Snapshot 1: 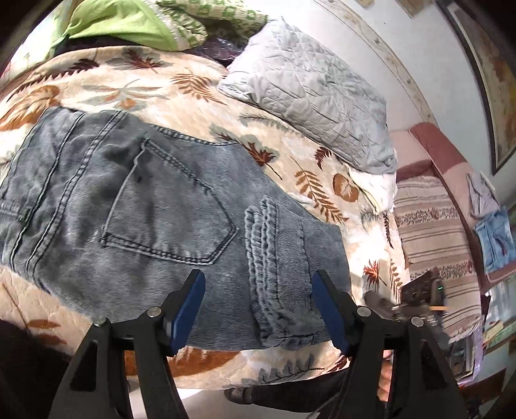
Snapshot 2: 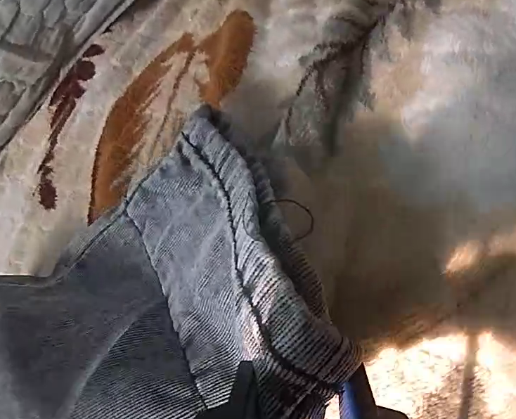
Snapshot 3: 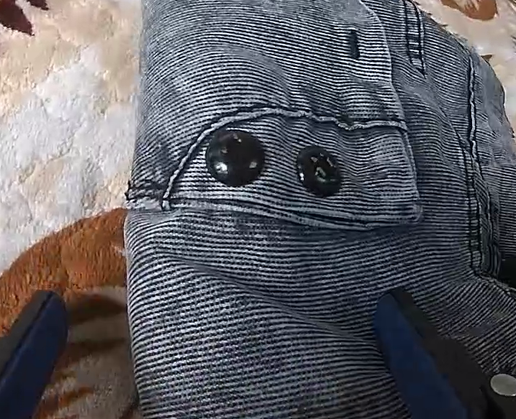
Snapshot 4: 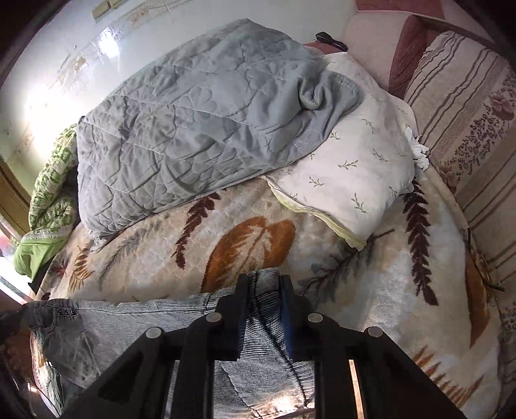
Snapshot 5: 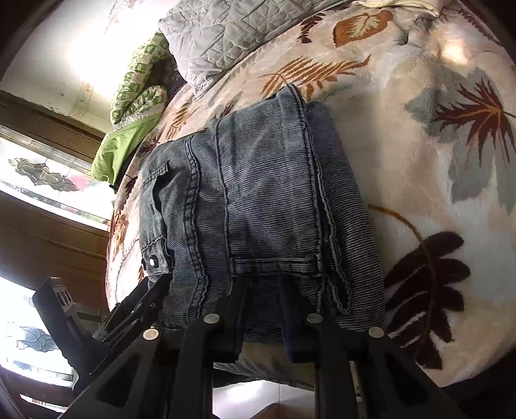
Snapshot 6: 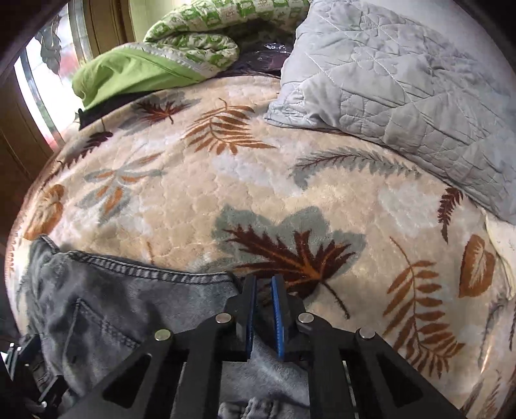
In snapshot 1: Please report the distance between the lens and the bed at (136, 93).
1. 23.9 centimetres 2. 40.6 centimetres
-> 1. 23.9 centimetres
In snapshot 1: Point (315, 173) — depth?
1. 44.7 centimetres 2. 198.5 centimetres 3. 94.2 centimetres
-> 1. 44.7 centimetres
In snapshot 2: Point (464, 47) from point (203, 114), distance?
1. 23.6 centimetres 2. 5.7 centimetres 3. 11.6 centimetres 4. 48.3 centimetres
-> 3. 11.6 centimetres
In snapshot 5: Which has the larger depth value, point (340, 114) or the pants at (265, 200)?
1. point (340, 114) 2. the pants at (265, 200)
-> 1. point (340, 114)
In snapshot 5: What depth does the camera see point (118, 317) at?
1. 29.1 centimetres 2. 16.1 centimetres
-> 2. 16.1 centimetres
